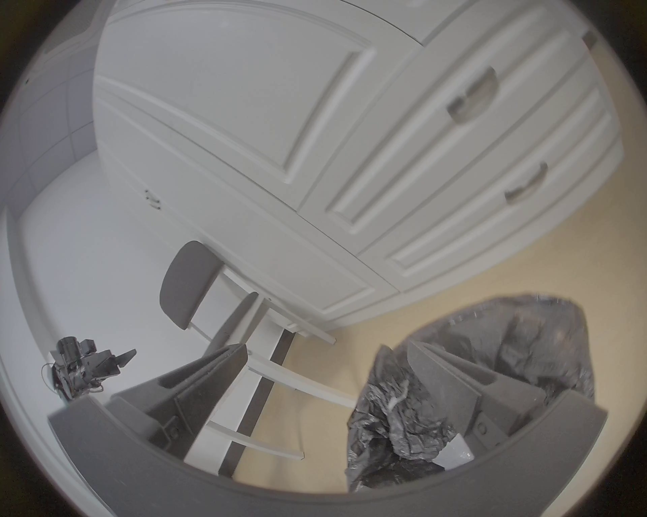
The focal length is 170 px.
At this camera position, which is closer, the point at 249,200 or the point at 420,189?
the point at 420,189

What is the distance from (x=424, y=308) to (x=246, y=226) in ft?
1.934

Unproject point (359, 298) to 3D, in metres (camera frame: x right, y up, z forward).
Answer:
(0.127, -0.136, 0.589)

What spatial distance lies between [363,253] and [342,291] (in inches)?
8.07

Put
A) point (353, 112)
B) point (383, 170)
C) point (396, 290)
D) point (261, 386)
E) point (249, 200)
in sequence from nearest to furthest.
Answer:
1. point (353, 112)
2. point (383, 170)
3. point (249, 200)
4. point (396, 290)
5. point (261, 386)

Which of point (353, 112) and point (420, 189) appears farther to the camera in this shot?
point (420, 189)

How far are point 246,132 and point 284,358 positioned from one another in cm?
127.1

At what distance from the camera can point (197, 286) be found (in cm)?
61.3

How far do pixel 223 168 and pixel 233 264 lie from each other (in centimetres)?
43.8

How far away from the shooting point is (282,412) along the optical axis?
690 millimetres

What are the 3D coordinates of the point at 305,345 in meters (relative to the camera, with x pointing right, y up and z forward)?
(-0.106, -0.522, 0.986)

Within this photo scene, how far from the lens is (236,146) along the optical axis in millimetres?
324

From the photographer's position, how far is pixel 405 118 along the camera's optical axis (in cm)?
20.7

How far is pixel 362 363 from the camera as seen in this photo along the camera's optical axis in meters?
0.538

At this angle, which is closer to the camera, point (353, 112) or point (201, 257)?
point (353, 112)

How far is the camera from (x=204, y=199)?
1.556ft

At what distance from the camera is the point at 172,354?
761 millimetres

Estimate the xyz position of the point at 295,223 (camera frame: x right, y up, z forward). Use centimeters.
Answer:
(-7.0, 9.2, 43.7)

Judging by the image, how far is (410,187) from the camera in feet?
0.937

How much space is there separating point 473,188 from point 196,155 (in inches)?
25.24

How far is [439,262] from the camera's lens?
0.378 meters

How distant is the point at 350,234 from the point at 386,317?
35.2 centimetres

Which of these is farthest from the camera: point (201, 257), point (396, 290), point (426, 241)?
point (201, 257)
